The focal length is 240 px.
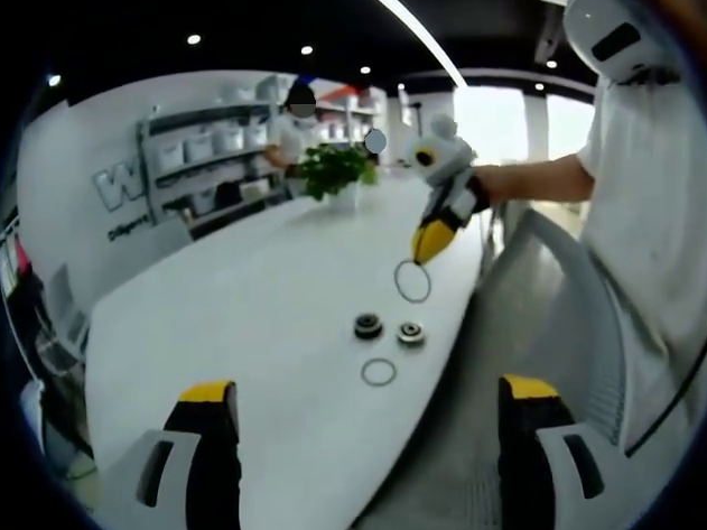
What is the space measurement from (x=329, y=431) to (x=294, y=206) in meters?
1.238

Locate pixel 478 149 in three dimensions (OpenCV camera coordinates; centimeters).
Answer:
(264.6, -249.7, 415.7)

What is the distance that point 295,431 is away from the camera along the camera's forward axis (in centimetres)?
21.5

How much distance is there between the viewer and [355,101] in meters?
3.288

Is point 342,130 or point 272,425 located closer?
point 272,425

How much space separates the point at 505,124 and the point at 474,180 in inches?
211.56

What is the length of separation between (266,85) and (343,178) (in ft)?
7.544

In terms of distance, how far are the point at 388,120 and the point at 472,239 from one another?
5.155 meters

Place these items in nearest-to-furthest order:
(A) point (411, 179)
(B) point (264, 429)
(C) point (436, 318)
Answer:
(B) point (264, 429) → (C) point (436, 318) → (A) point (411, 179)

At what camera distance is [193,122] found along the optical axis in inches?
69.78

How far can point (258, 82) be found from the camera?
91.15 inches

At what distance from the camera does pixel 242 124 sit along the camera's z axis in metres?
2.328

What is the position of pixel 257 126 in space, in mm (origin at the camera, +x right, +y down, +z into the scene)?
(-1017, -1455, 2044)

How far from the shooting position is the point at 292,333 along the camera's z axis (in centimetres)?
37.0

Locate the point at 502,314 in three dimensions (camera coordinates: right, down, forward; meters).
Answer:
(0.197, 0.064, 0.267)

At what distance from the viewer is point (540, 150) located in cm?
339.0

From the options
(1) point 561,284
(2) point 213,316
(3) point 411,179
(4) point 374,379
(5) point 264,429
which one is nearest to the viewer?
(1) point 561,284

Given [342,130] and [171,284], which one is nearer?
[171,284]

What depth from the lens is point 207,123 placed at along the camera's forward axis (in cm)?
198.3

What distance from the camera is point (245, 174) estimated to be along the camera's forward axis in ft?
8.740

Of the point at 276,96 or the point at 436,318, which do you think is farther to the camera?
the point at 276,96

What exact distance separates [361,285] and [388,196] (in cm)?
86.8

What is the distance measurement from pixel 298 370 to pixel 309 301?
0.166 m
